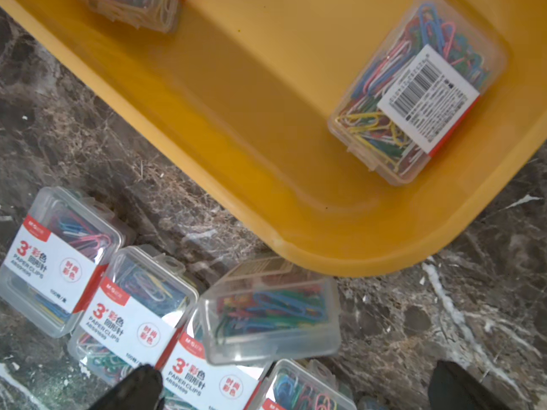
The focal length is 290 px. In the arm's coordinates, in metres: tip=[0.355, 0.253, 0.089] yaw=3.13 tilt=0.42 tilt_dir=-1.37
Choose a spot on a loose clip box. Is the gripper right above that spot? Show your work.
Loose clip box: at (271, 310)
Going straight down, the gripper lands at: (300, 361)
Error right in the picture ≈ -0.012 m
Error up in the picture ≈ 0.017 m
Picture right, in the arm's axes = (cos(yaw), sin(yaw)) = (cos(3.13), sin(3.13)) = (-1.000, 0.012)
Picture up, in the arm's axes = (-sin(yaw), cos(yaw)) = (-0.012, -1.000)
Move = error right × picture right + error up × picture up = -0.012 × (-1.000, 0.012) + 0.017 × (-0.012, -1.000) = (0.012, -0.017) m
New position = tip + move = (0.355, 0.253) + (0.012, -0.017) = (0.367, 0.236) m
Distance to move = √(0.012² + (-0.017)²) = 0.021 m
Lined up (within 0.02 m)? 0.021 ≥ 0.02, so no
